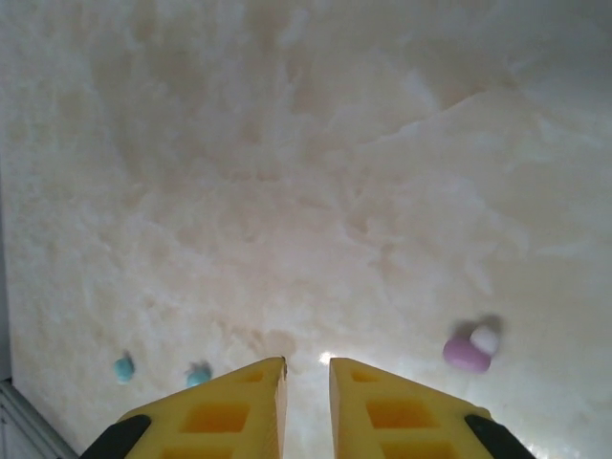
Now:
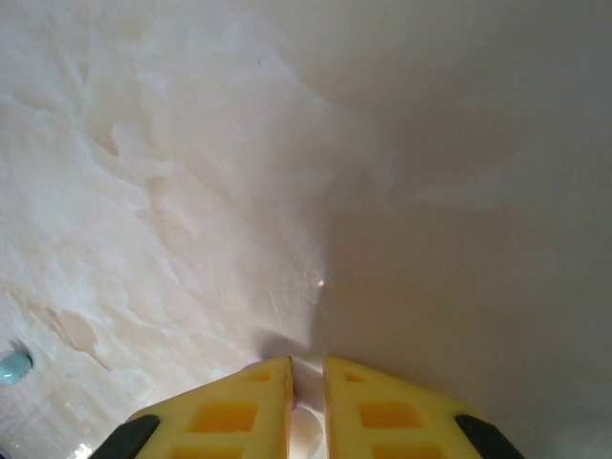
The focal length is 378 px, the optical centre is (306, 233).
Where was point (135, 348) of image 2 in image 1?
[333, 351]
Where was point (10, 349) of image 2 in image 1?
[190, 369]
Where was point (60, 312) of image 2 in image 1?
[267, 332]
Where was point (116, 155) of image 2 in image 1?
[365, 232]
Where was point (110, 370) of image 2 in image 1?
[299, 373]
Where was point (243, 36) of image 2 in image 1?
[459, 187]
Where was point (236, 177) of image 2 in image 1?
[443, 244]
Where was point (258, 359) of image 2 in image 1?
[436, 344]
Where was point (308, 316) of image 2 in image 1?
[475, 313]
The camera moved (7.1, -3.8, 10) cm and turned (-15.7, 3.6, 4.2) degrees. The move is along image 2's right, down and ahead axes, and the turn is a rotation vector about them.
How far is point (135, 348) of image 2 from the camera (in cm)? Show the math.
Same point in image 1: (333, 351)
Lens distortion: small
Without the rotation = (333, 351) rotated by (15.7, -3.6, -4.2) degrees = (313, 242)
Shift in x = 313 − 135 = 178 px
Pixels from centre = 313 − 306 = 7 px
Depth = (focal length × move right − pixels from centre × move ahead) / shift = (378 × 7.1 − 7 × 10) / 178 = (2683.8 − 70) / 178 = 2613.8 / 178 = 14.7 cm
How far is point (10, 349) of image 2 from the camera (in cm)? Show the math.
Same point in image 1: (190, 369)
Lens distortion: small
Without the rotation = (190, 369) rotated by (15.7, -3.6, -4.2) degrees = (178, 270)
Shift in x = 178 − 10 = 168 px
Pixels from centre = 178 − 306 = -128 px
Depth = (focal length × move right − pixels from centre × move ahead) / shift = (378 × 7.1 − (-128) × 10) / 168 = (2683.8 − (-1280)) / 168 = 3963.8 / 168 = 23.6 cm
